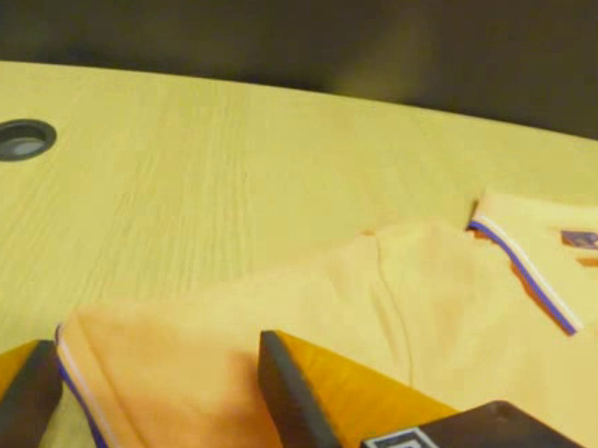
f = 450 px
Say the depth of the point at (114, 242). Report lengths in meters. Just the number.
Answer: 0.200
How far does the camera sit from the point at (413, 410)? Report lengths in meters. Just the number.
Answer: 0.107
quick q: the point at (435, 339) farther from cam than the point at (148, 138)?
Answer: no
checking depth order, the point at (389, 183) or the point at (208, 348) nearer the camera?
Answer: point at (208, 348)
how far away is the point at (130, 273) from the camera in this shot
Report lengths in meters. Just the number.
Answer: 0.187
